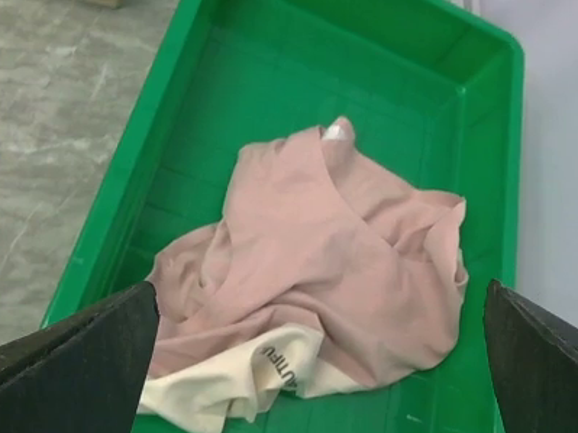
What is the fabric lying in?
A green plastic tray
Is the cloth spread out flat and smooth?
No, the cloth is crumpled and bunched up.
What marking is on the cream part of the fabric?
Dark printed capital letters, partly hidden
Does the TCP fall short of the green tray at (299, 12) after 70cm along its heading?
No.
